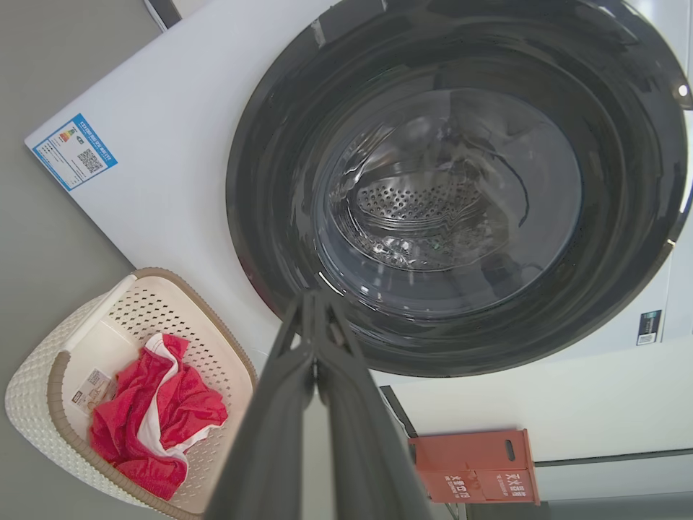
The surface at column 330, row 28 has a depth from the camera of 30.3cm.
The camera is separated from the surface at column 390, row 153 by 41.7cm.
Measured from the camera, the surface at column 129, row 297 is 47.0cm away.
